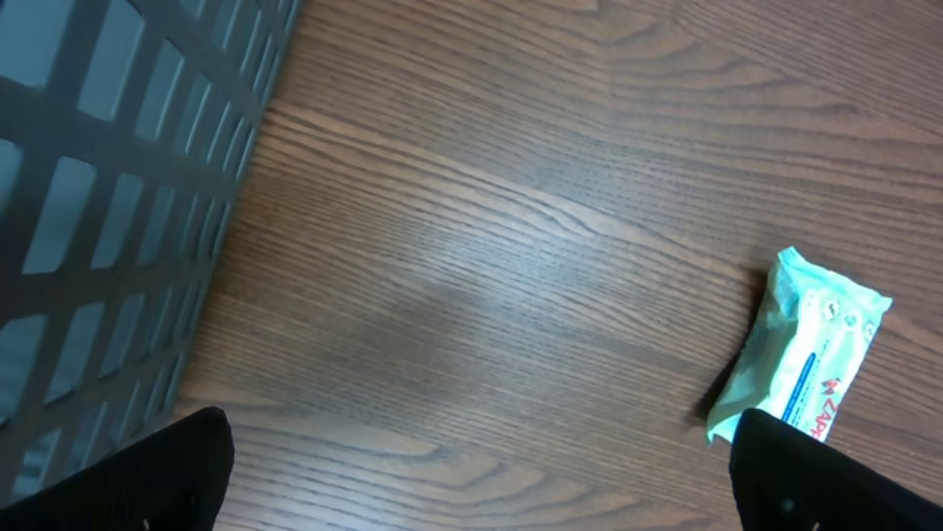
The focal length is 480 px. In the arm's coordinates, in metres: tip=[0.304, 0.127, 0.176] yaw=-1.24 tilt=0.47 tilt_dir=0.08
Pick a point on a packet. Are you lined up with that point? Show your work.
Packet: at (819, 314)
Where the gripper would land: (433, 323)
Error right in the image ~ 0.221 m
Error up in the image ~ 0.007 m
Image right, in the arm's axes = (cos(yaw), sin(yaw)) = (cos(-1.24), sin(-1.24)) = (0.325, -0.946)
Image up, in the arm's axes = (-sin(yaw), cos(yaw)) = (0.946, 0.325)
Move = error right * image right + error up * image up = 0.221 * (0.325, -0.946) + 0.007 * (0.946, 0.325) = (0.078, -0.207) m
Target = tip + move = (0.304, 0.127) + (0.078, -0.207) = (0.382, -0.080) m
Distance to move = sqrt(0.078**2 + (-0.207)**2) = 0.221 m
Lined up (within 0.02 m)? 0.221 >= 0.02, so no
